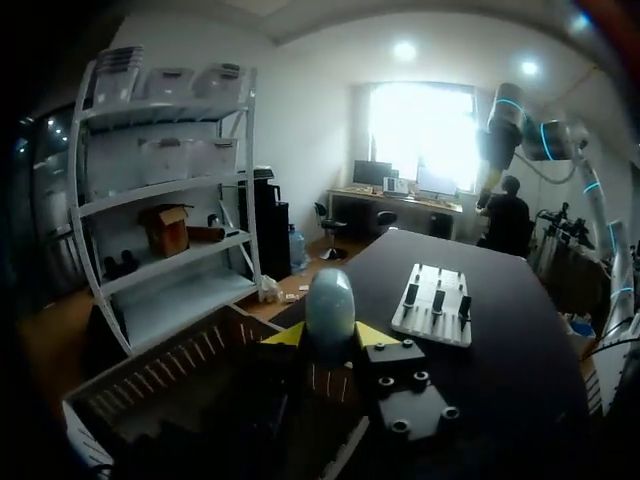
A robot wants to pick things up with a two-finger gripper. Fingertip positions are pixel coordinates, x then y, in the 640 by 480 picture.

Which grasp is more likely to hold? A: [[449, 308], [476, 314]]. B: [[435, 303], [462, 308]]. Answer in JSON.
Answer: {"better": "A", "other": "finger_hits_object"}

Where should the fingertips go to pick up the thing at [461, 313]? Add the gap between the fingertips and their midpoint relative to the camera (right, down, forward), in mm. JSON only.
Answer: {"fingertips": [[451, 308], [472, 317]], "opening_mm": 51, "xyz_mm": [264, 137, 344]}

